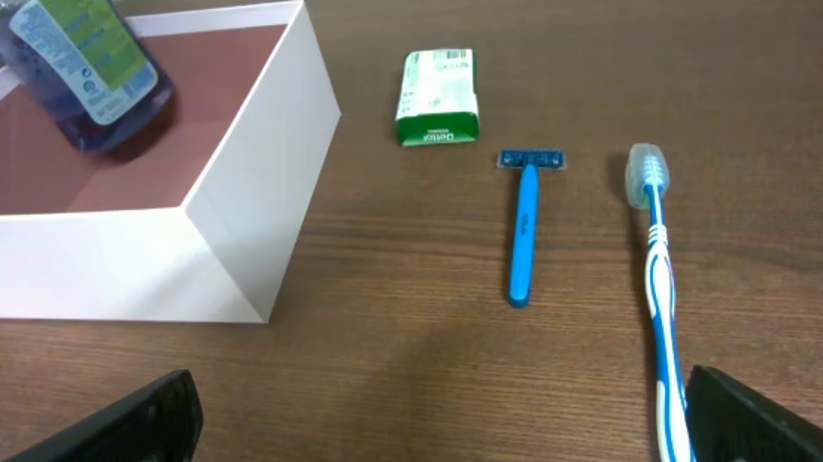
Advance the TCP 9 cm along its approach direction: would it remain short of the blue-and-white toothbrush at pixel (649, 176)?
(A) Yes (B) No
A
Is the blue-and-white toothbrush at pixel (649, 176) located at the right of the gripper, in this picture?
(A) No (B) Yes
B
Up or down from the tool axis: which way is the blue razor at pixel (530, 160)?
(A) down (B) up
A
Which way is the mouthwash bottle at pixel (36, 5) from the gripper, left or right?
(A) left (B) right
A
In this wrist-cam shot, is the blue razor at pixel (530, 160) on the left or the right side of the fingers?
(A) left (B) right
B
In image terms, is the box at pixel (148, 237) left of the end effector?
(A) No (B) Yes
B
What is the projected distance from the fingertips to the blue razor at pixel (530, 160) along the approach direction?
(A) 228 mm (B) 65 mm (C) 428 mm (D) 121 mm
A
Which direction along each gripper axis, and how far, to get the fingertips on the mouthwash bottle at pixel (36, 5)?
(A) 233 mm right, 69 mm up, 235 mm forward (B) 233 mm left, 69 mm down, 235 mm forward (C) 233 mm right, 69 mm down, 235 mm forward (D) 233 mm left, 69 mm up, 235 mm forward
D
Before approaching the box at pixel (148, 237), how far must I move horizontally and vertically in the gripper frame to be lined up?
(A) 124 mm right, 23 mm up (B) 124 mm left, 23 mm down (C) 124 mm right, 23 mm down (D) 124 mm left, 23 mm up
B
